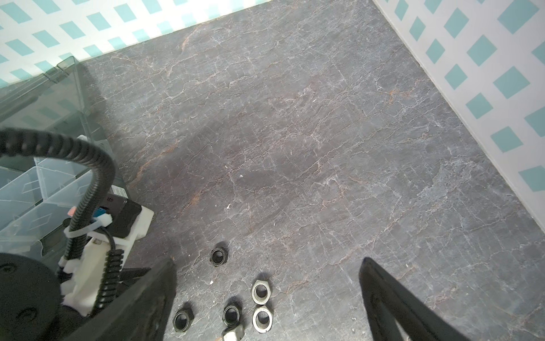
> How far is the black nut at x=218, y=255 from the end of the gripper fingers, in inches? Digits only.
7.5
> Measure the sideways offset of the silver nut at x=260, y=289 from the jaws. I need it in inches. Digits only. Count right as positive.
-0.3
> Tell me how much farther the gripper must advance to line up with the silver nut at x=260, y=289. I need it in inches. Digits only.
3.5
> My hand camera: how far up or down to the silver nut at x=260, y=289 from my aim, in inches? Digits only. Count down as positive.
6.2
